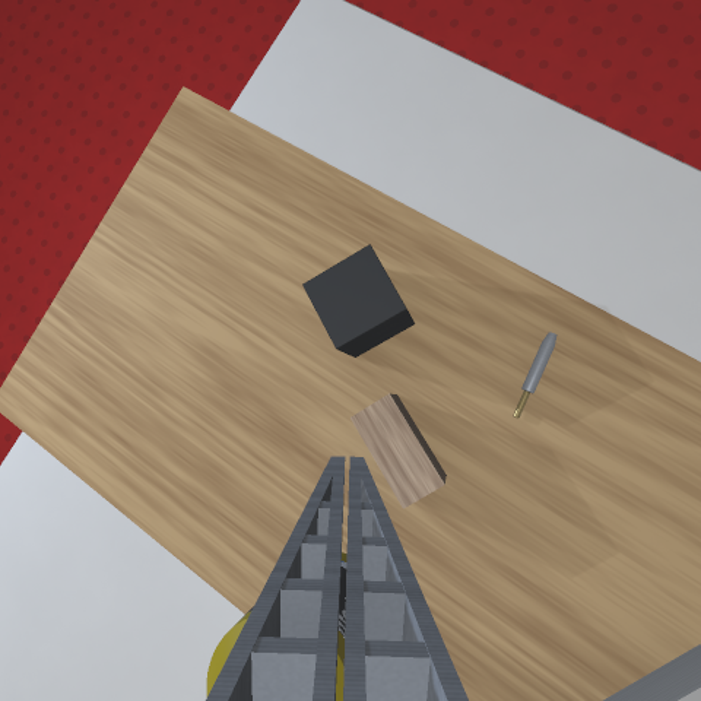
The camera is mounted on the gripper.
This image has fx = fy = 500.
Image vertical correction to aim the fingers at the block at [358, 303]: up
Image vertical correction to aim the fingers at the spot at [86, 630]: down
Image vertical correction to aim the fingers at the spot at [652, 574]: down
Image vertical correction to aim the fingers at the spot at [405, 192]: up
